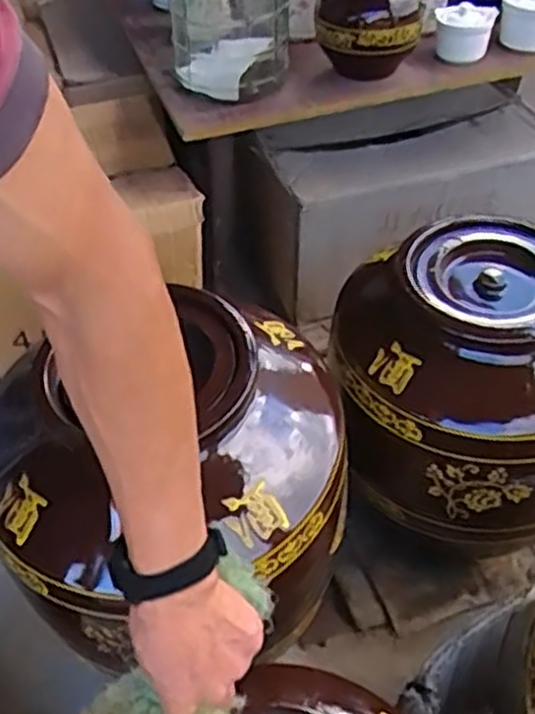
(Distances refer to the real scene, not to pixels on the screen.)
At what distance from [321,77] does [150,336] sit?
103.5cm

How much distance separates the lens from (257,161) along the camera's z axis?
1.41 meters

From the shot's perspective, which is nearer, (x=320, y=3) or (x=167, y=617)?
(x=167, y=617)

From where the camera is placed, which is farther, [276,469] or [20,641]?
[20,641]

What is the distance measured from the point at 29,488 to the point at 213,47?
740 millimetres

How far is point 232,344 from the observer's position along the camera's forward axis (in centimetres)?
83.4

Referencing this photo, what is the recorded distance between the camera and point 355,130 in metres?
1.55

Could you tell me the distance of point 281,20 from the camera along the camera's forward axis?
1163mm

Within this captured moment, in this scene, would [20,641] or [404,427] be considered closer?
[404,427]

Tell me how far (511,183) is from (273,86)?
504 mm

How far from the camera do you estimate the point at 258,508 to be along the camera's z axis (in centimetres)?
78.3

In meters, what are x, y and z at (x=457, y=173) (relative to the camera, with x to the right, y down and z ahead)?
(0.382, -0.369, 1.512)

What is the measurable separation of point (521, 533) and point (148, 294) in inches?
33.37

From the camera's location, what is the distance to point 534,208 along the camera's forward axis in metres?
1.44

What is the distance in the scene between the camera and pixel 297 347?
942 mm

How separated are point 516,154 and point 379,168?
0.880ft

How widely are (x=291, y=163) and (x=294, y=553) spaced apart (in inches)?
33.87

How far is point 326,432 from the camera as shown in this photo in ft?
3.13

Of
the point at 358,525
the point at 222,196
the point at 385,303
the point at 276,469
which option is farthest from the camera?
the point at 222,196

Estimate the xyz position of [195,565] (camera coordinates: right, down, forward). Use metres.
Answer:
(-0.047, 0.134, 0.491)

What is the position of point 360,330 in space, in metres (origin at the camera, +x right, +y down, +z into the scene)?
(0.139, -0.040, 1.131)

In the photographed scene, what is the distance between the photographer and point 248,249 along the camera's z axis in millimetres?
1528

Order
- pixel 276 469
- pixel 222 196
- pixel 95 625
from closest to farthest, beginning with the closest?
pixel 95 625 < pixel 276 469 < pixel 222 196
